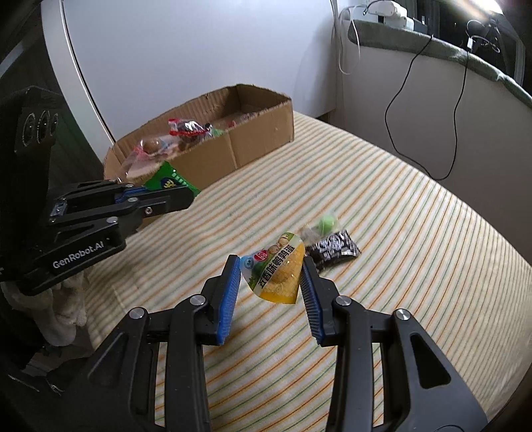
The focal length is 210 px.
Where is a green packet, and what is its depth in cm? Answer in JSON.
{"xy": [167, 177], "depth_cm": 13.6}
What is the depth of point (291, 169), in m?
0.241
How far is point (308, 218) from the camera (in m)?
0.195
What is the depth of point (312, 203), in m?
0.205
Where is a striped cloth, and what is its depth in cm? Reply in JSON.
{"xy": [431, 258], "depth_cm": 14.5}
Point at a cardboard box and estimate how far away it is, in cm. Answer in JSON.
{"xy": [215, 158], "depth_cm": 21.8}
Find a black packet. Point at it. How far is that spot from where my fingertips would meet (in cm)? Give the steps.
Where the fingertips would meet: pixel (269, 268), depth ≈ 12.9 cm
Black packet: pixel (336, 248), depth ≈ 16.2 cm
Forward = object depth - fingertip depth = 16.2 - 12.9 = 3.3 cm
Right of the fingertips ≈ 5.6 cm
Down from the fingertips ≈ -0.6 cm
Total distance = sqrt(forward^2 + right^2 + down^2) = sqrt(3.3^2 + 5.6^2 + (-0.6)^2) = 6.5 cm
